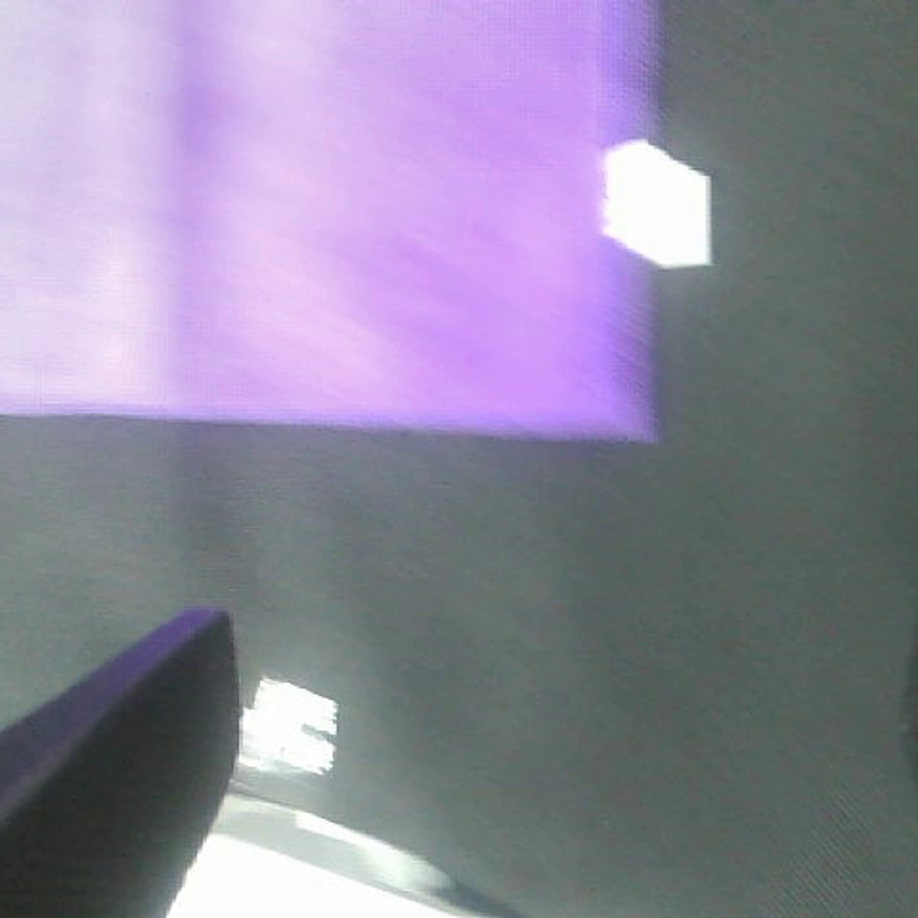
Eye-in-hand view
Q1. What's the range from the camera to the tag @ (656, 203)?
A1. 11.0in

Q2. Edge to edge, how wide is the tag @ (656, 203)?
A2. 1.3in

